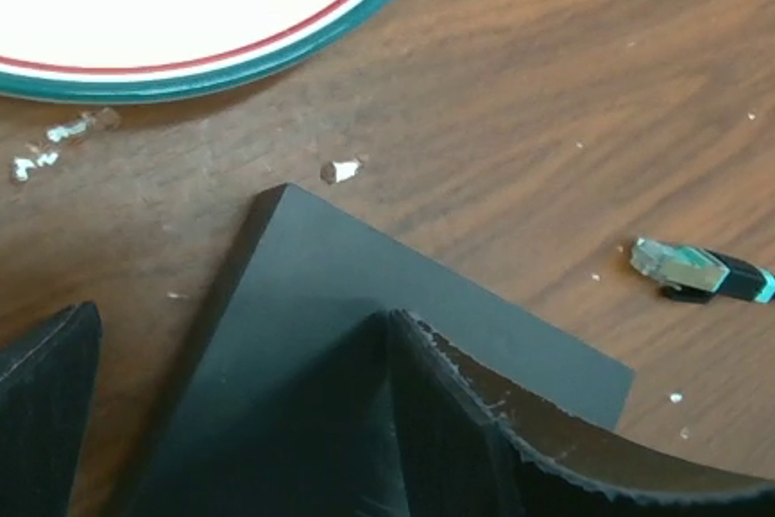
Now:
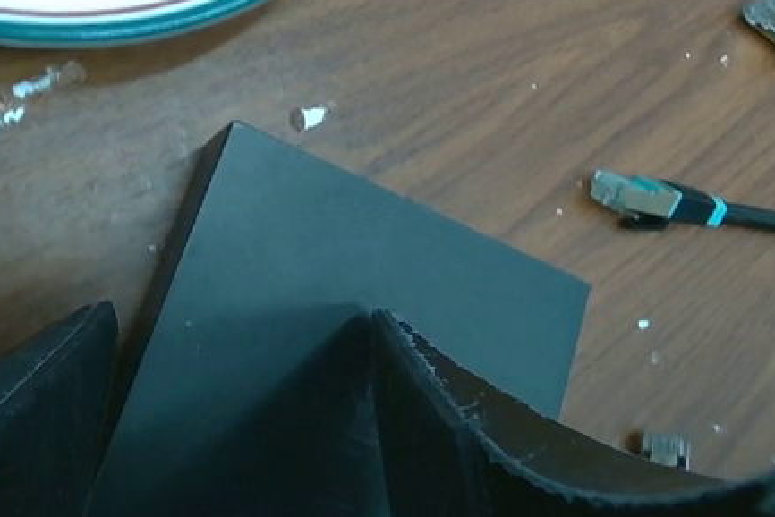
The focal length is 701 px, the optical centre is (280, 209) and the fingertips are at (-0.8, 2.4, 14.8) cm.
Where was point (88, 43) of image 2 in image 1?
[121, 103]
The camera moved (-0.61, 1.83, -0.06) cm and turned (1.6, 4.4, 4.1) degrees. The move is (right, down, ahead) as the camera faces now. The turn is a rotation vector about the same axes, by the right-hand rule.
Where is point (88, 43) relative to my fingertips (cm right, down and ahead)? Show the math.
In image 1: (121, 103)
Lens distortion: small
With the camera's turn undone = (121, 103) rotated by (-1.6, -4.4, -4.1) degrees = (57, 135)
Disparity in y = 135 - 43 = 92 px
Pixels from centre = 135 - 209 = -74 px
Depth = (focal length * move down - pixels from centre * move ahead) / disparity = (701 * 1.83 - (-74) * (-0.06)) / 92 = (1282.83 - 4.44) / 92 = 1278.39 / 92 = 13.9 cm
Right of the camera = (x - centre x) * depth / focal length = (88 - 280) * 13.9 / 701 = -3.8 cm
Down from the camera = (y - centre y) * depth / focal length = (43 - 209) * 13.9 / 701 = -3.3 cm
Offset = (right, down, depth) - fingertips = (-3.8, -3.3, 13.9) - (-0.8, 2.4, 14.8) = (-3.0, -5.7, -0.9) cm
Between the fingers? no
